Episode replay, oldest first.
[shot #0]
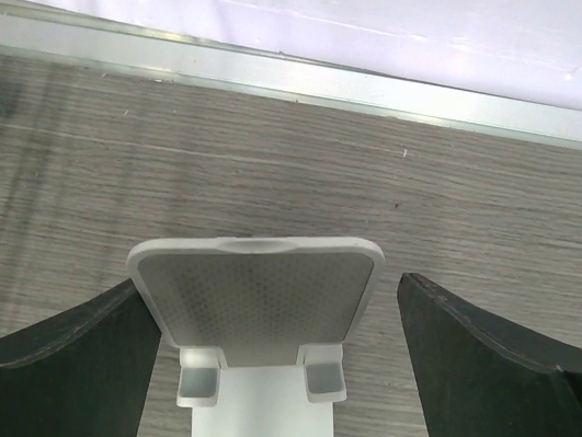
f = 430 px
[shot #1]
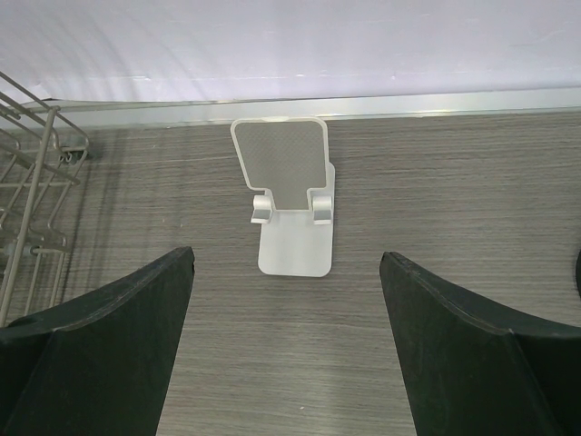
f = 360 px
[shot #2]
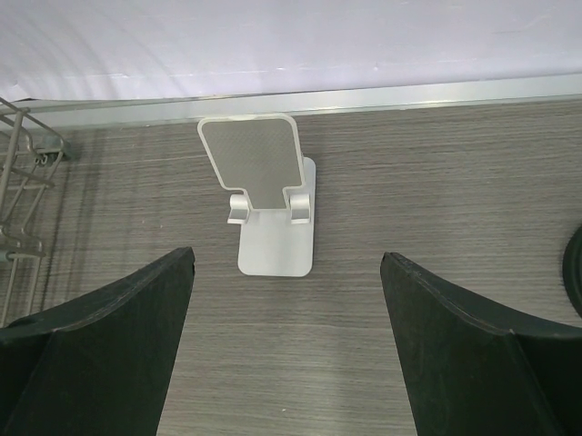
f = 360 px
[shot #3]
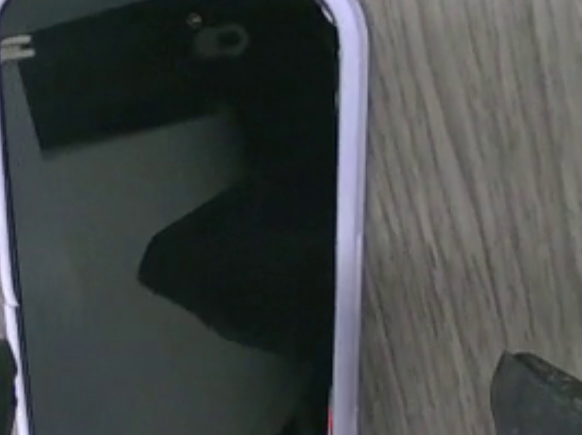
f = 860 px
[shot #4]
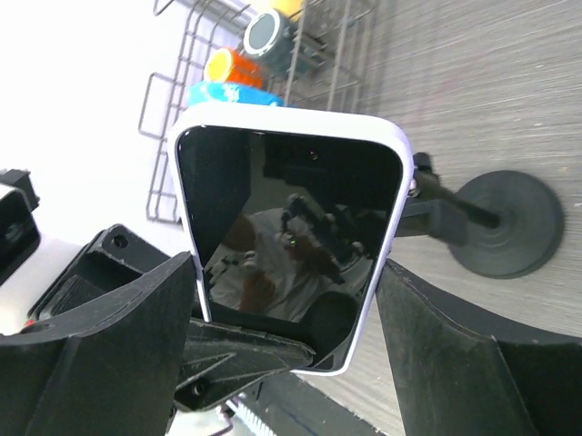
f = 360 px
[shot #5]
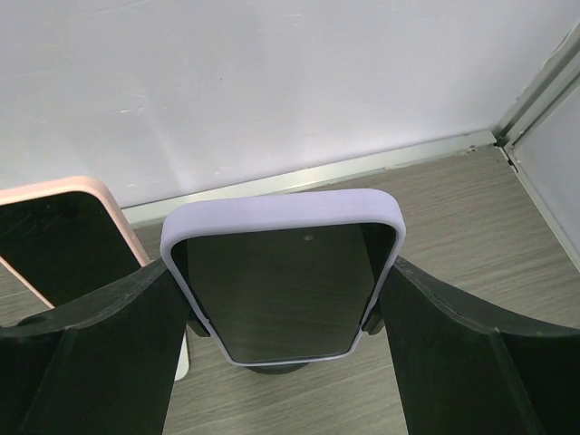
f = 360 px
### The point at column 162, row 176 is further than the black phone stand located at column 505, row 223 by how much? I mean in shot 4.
Something like 51.2 cm.

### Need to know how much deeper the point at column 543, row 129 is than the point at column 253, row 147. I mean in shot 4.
Depth difference is 24.9 cm.

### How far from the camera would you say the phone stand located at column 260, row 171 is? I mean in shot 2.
Roughly 25.5 cm from the viewpoint.

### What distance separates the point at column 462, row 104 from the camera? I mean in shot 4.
Somewhere near 42.3 cm.

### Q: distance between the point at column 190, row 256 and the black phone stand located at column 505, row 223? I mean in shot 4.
Roughly 33.0 cm.

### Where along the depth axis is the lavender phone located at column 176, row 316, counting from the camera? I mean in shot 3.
Approximately 17.6 cm.

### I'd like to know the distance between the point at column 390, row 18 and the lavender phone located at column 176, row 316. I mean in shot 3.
Roughly 7.3 cm.

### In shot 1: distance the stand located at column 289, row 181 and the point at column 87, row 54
The distance is about 29.2 cm.

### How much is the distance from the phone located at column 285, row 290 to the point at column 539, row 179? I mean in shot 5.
approx 43.7 cm

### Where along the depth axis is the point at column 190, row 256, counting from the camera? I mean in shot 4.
Roughly 13.7 cm from the viewpoint.

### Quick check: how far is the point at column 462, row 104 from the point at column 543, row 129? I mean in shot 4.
Best guess: 9.7 cm.

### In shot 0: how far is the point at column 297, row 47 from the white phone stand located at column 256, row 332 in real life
roughly 19.7 cm

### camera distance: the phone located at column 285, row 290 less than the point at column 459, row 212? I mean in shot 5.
Yes.

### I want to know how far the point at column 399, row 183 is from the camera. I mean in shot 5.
Looks like 41.1 cm.

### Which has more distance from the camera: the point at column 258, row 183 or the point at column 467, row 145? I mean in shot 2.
The point at column 467, row 145 is more distant.

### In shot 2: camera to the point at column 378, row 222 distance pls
Its depth is about 31.1 cm.

